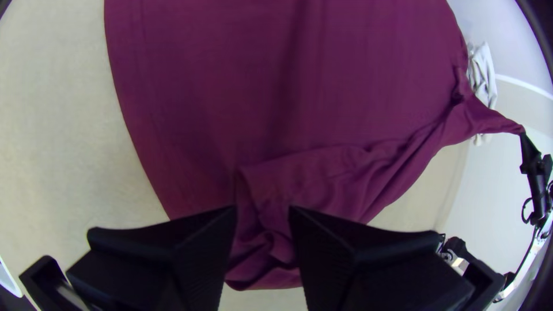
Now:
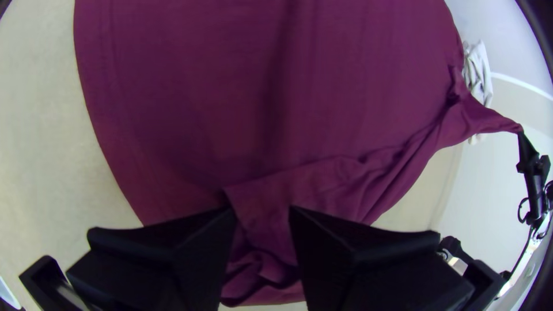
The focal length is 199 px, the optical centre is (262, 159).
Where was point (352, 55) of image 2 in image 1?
[357, 52]
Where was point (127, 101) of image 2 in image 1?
[155, 84]
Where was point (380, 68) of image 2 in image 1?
[384, 65]
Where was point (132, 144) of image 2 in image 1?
[157, 123]
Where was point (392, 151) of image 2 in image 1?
[397, 144]
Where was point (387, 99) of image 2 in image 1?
[391, 94]
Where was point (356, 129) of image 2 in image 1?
[362, 120]
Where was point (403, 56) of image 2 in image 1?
[406, 54]
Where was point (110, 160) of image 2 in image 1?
[135, 138]
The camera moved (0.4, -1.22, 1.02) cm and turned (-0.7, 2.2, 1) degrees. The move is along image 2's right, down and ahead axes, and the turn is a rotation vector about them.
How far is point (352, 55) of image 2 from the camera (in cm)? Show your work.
Match in image 1: (357, 52)
Lens distortion: too large to triangulate
Depth ≈ 12.2 cm
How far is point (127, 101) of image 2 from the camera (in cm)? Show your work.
Match in image 1: (155, 84)
Lens distortion: too large to triangulate
Depth ≈ 7.7 cm
